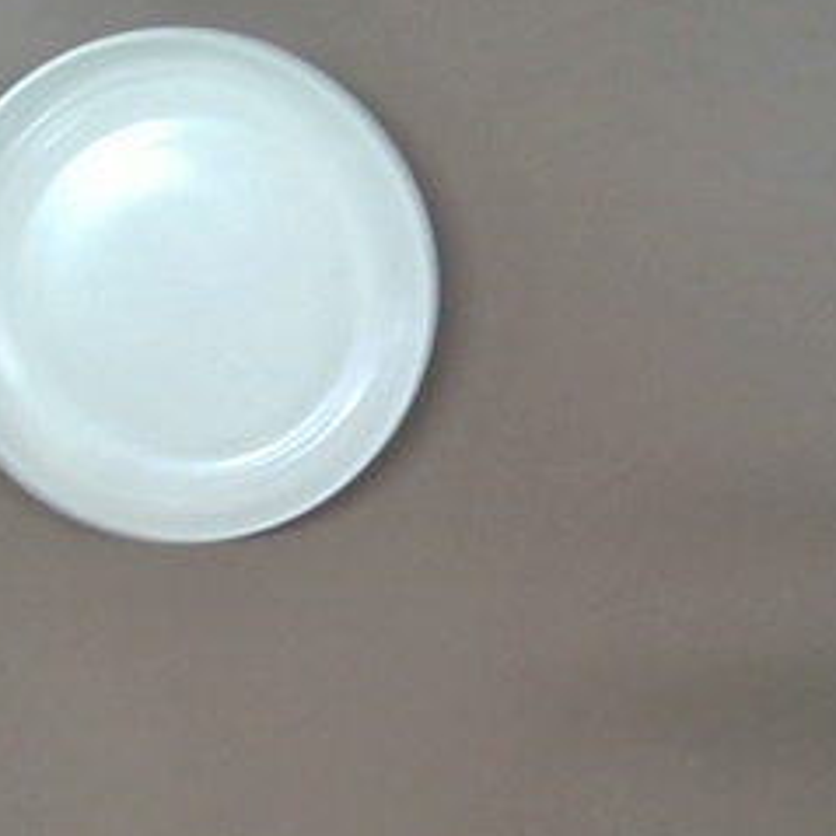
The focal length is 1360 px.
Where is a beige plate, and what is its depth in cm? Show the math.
Location: (183, 285)
Endpoints: (180, 29), (180, 543)
Apparent size = 543 − 29 = 514 px
Actual size ≈ 20.0 cm
Distance from the camera = focal length × actual size ÷ apparent size = 1360 × 20.0 ÷ 514 = 52.9 cm
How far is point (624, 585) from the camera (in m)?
0.576
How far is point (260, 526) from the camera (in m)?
0.551
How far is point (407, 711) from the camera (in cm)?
59.1
